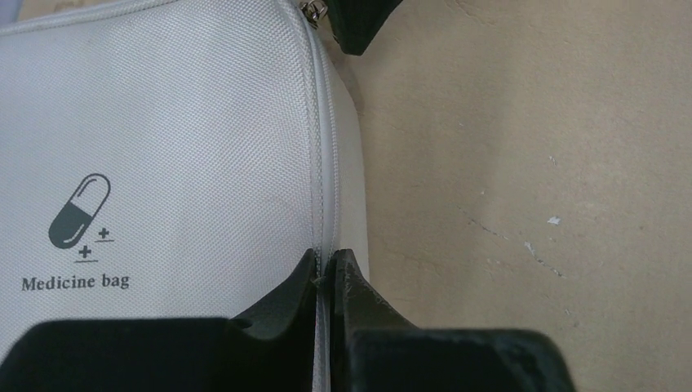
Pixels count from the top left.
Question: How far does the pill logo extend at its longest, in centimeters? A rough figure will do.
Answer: Roughly 5cm.

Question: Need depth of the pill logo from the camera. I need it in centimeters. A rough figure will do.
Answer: Depth: 19cm.

